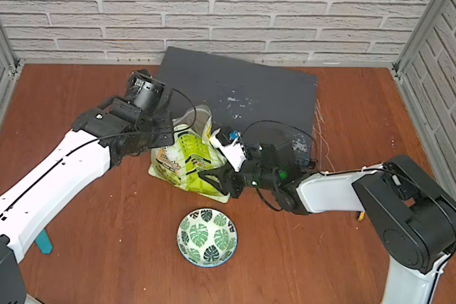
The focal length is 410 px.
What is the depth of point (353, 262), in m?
0.87
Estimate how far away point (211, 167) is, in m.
0.88
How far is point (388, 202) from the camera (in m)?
0.53
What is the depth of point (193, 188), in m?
0.93
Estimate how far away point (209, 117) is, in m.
0.84
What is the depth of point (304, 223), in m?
0.92
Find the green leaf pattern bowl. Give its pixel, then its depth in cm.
(207, 238), 89.0 cm
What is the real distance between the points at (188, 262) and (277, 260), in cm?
20.2
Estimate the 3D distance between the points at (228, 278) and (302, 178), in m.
0.27
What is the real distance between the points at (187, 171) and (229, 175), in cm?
10.8
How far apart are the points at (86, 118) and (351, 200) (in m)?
0.41
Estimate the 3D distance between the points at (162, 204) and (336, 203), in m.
0.42
